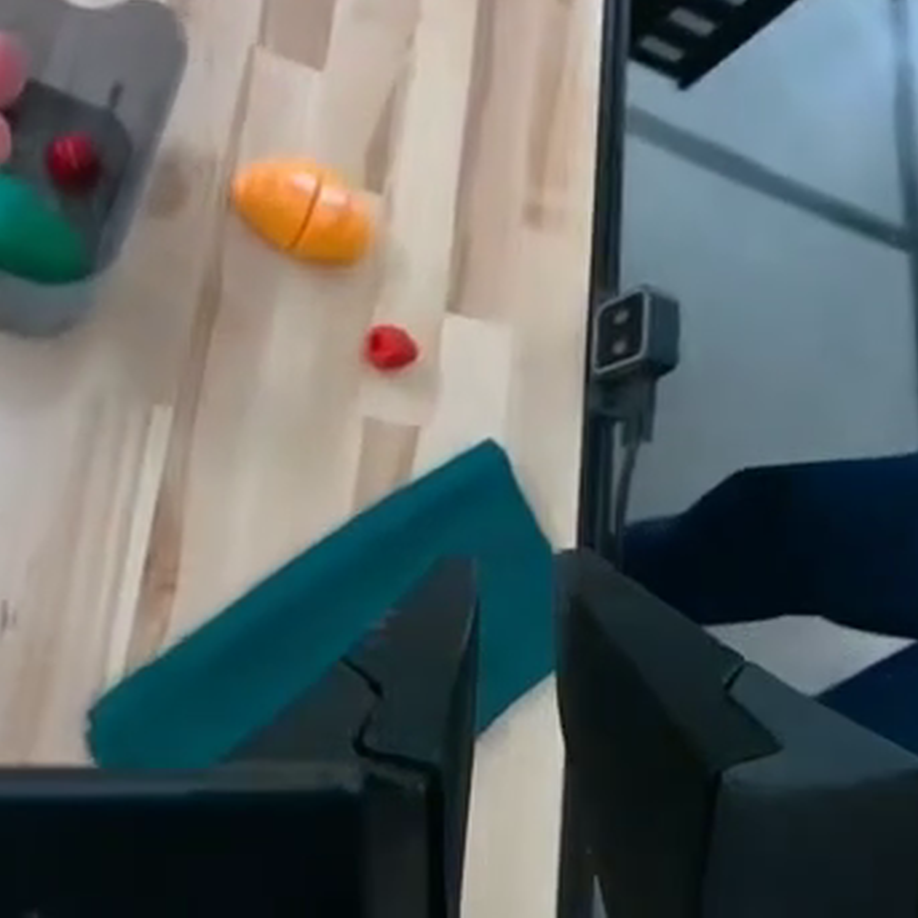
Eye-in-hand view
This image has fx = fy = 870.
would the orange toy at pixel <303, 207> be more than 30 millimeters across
yep
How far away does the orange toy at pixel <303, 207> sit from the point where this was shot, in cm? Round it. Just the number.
43
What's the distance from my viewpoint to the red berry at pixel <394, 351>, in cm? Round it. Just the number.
44
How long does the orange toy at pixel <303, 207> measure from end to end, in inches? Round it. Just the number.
3
